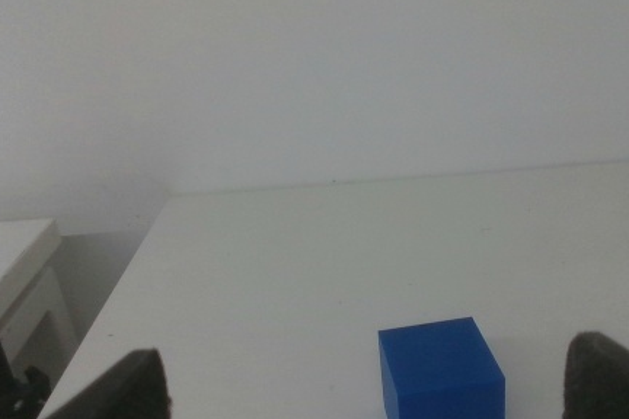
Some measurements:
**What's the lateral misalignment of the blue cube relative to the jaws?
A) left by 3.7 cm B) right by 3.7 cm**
B) right by 3.7 cm

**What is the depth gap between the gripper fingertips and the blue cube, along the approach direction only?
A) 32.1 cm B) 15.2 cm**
B) 15.2 cm

